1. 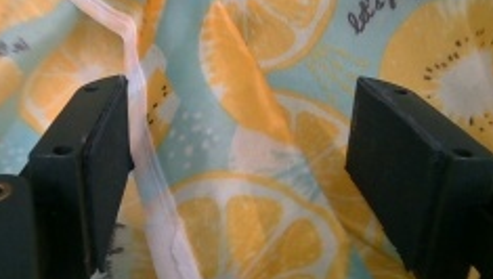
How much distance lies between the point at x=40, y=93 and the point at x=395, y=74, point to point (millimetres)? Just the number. 123
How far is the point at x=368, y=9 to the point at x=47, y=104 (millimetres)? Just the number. 118
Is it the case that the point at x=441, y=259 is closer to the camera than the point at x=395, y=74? Yes
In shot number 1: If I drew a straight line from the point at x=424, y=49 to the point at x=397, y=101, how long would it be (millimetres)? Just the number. 78
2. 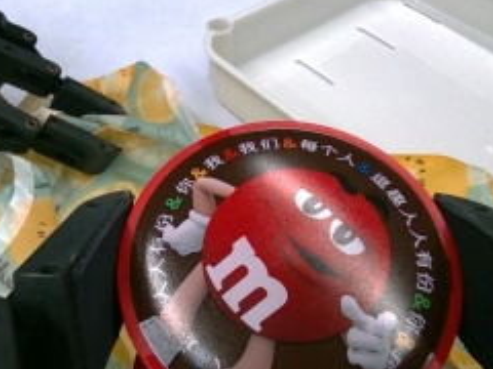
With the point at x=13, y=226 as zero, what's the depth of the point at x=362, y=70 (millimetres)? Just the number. 155
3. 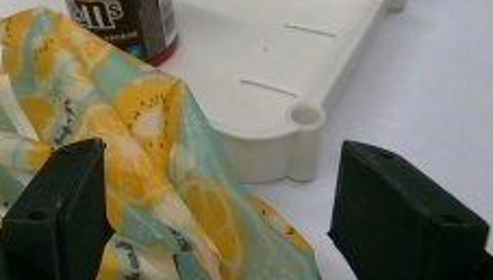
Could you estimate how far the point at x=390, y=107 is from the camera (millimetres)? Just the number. 265
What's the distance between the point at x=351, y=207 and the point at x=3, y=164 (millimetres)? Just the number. 125
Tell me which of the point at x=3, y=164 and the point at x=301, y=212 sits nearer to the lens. point at x=3, y=164
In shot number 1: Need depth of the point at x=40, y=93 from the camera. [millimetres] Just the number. 153
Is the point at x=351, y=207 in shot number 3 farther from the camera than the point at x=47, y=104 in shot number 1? No
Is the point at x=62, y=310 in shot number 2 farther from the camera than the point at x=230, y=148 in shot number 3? No
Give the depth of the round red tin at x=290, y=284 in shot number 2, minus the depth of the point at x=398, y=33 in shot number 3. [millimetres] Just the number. -229
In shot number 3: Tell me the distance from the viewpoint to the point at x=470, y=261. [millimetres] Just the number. 76
